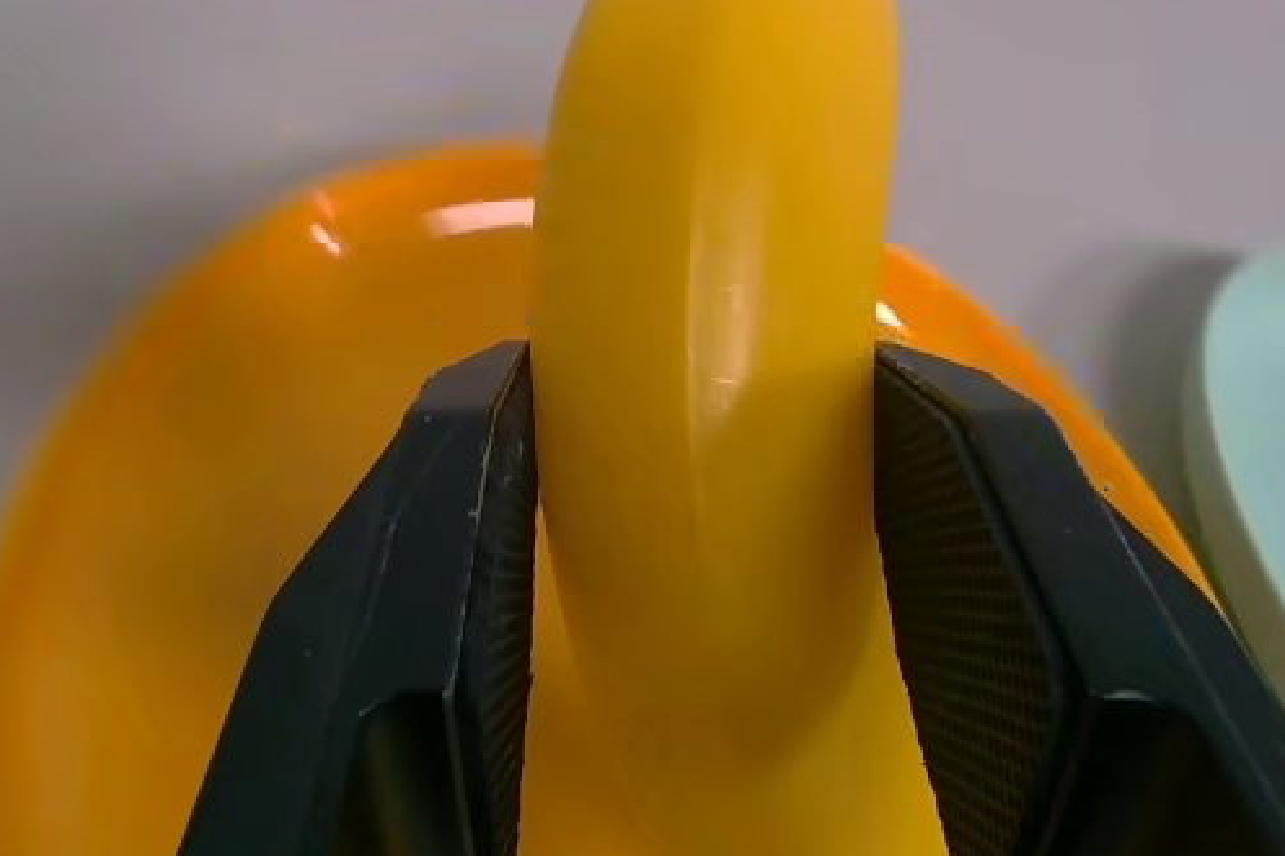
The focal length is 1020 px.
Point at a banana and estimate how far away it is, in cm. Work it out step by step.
Position in the image: (714, 179)
Edges: (534, 363), (872, 352)
Size in pixels = √((872 - 534)² + (363 - 352)²) = 338 px
Actual size ≈ 3.2 cm
Depth = focal length × actual size / size in pixels = 1020 × 3.2 / 338 = 9.7 cm
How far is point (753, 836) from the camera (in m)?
0.092
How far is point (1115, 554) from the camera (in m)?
0.065
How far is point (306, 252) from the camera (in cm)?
18.4
